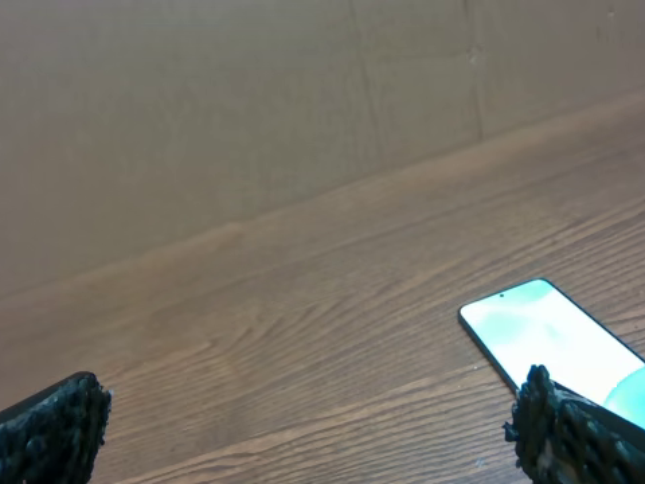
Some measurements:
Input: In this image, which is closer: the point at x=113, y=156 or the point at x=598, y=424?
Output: the point at x=598, y=424
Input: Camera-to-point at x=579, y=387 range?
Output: 25.9 cm
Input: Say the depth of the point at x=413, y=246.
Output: 45.1 cm
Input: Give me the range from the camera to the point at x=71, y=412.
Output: 8.3 cm
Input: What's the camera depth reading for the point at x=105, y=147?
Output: 56.6 cm
